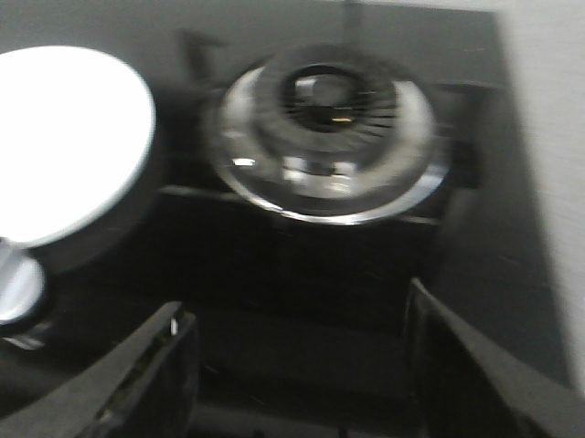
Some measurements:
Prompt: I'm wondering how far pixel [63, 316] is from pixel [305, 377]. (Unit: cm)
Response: The distance is about 14.5 cm.

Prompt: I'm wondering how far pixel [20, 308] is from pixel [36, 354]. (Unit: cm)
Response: The distance is about 2.7 cm.

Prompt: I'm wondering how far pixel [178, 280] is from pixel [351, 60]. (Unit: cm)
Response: The distance is about 20.6 cm.

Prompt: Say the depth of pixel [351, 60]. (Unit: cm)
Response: About 34.4 cm.

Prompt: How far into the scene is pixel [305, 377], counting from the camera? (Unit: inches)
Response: Somewhere near 9.6 in.

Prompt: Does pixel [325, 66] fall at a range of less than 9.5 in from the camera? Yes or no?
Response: No

